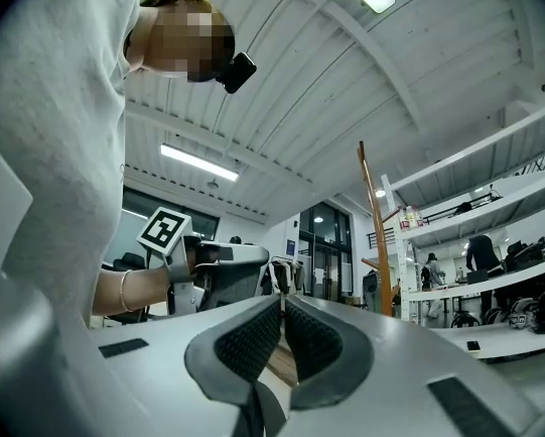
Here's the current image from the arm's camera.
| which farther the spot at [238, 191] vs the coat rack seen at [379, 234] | the spot at [238, 191] |
